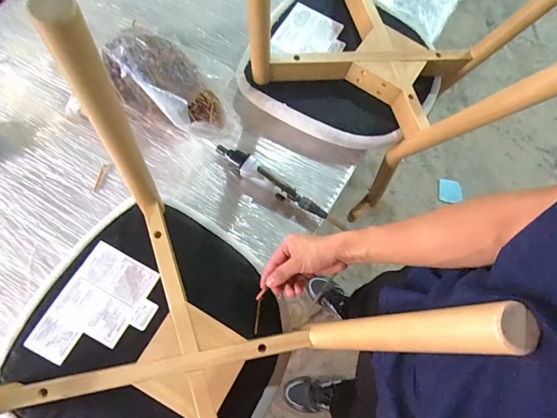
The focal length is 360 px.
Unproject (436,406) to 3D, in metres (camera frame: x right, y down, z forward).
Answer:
(0.168, 0.210, 0.381)

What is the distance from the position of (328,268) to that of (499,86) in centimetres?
176.0

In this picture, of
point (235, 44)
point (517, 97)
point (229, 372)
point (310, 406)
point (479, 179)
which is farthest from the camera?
point (479, 179)

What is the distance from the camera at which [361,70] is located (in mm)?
764

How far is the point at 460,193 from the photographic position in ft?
5.200

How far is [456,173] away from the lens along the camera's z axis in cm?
161.3

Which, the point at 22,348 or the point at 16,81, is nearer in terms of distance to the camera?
the point at 22,348

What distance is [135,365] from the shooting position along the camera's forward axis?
0.537 m

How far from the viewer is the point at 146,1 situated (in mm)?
946

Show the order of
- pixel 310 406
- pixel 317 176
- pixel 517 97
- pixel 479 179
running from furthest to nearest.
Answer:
pixel 479 179, pixel 310 406, pixel 317 176, pixel 517 97

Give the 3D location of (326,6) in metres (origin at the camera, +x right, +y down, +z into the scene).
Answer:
(0.123, -0.518, 0.913)

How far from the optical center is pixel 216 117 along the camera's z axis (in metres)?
0.831

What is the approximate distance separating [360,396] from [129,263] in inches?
37.44

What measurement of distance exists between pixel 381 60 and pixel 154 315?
2.227 ft

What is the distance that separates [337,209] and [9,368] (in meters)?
1.261

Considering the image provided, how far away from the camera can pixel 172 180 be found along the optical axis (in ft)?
2.527

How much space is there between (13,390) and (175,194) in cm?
41.2

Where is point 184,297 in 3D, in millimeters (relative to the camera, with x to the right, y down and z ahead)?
(-154, 145, 585)

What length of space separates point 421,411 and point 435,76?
679 mm

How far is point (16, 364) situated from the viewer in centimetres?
57.5

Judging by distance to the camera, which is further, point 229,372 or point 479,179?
point 479,179

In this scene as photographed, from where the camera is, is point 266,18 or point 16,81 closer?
point 266,18

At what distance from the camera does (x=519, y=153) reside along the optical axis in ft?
5.455
